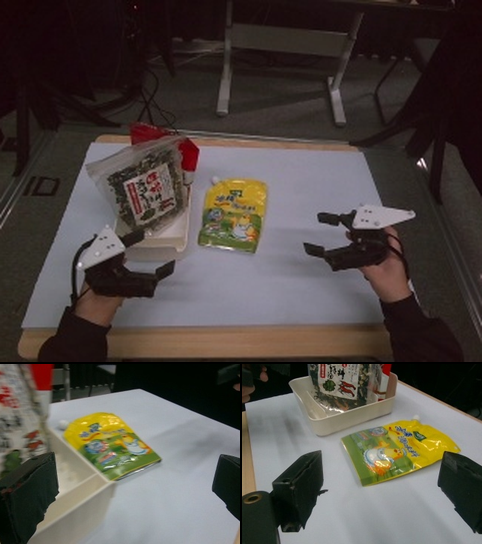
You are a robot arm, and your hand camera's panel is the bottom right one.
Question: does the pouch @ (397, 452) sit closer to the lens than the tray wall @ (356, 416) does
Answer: yep

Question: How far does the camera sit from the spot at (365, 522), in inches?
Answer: 9 inches

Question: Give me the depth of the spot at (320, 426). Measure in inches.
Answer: 14 inches

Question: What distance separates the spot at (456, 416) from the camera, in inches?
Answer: 16 inches

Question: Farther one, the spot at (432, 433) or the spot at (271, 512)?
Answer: the spot at (432, 433)

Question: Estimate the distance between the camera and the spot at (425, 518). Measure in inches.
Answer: 9 inches

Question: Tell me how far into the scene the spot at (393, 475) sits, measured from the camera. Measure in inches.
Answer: 11 inches

